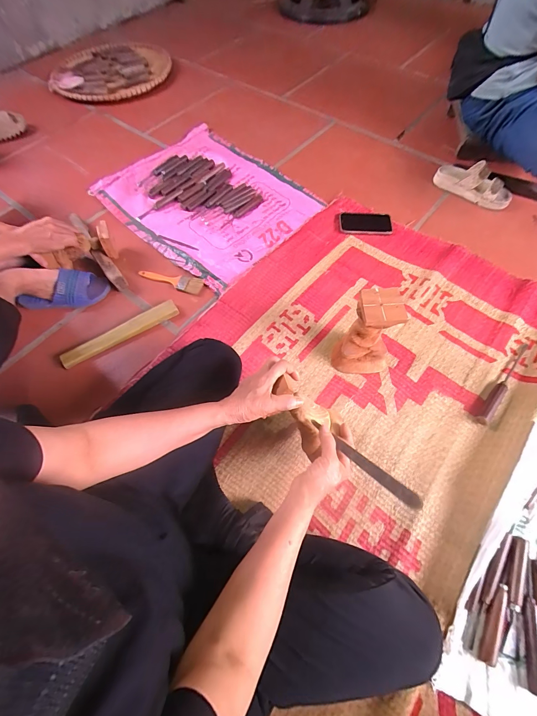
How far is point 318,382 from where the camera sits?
69.4 centimetres

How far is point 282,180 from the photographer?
96.5cm

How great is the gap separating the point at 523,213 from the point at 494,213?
79 millimetres

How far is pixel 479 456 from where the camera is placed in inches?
23.96

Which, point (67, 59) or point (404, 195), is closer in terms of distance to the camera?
point (404, 195)

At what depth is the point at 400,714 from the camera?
0.446m

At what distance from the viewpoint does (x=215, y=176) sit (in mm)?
949

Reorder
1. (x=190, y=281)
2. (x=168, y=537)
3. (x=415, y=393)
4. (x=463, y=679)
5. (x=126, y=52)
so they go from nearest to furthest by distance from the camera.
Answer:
(x=168, y=537)
(x=463, y=679)
(x=415, y=393)
(x=190, y=281)
(x=126, y=52)

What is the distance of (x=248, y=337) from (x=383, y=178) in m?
0.696

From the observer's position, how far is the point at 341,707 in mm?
457

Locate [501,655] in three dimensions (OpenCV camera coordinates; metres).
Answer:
(0.358, 0.457, 0.477)

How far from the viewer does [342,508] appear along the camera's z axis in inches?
22.95

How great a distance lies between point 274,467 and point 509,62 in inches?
45.86

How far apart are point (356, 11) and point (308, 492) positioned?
194.9cm

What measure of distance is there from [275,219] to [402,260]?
370 mm

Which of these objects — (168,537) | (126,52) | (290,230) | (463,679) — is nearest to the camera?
(168,537)

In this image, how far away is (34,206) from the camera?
3.007 feet

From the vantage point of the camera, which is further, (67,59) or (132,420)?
(67,59)

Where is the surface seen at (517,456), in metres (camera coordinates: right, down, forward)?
(0.469, 0.186, 0.586)

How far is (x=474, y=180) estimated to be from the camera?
901 millimetres

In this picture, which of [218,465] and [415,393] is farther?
[415,393]

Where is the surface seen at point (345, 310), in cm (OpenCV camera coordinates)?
(19.0, -11.7, 77.0)

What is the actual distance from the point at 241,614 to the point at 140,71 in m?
1.554
